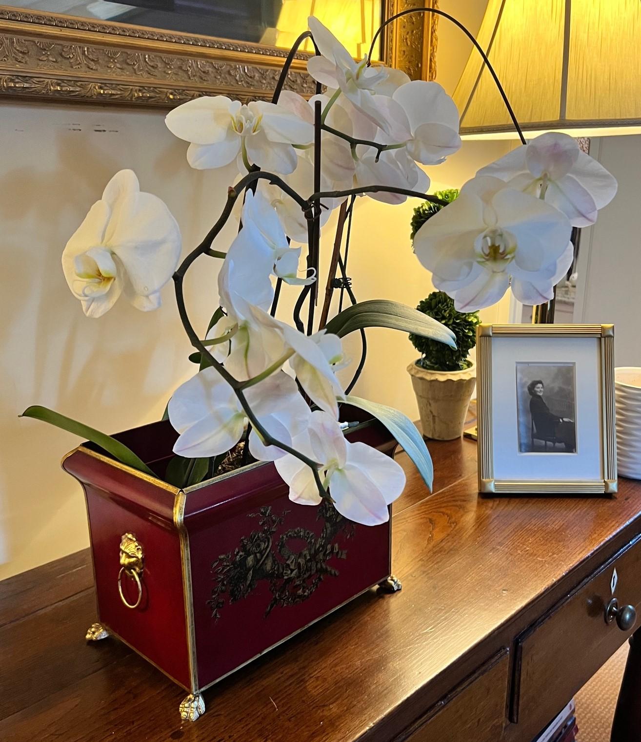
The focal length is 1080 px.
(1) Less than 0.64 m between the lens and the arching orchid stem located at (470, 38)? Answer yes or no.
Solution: no
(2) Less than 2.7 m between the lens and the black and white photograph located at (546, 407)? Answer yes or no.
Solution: yes
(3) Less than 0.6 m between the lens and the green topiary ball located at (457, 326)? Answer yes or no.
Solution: no
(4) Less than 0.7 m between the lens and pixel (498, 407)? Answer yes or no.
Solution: no
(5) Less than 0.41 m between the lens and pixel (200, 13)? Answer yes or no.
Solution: no
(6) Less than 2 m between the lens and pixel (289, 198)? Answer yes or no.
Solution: yes
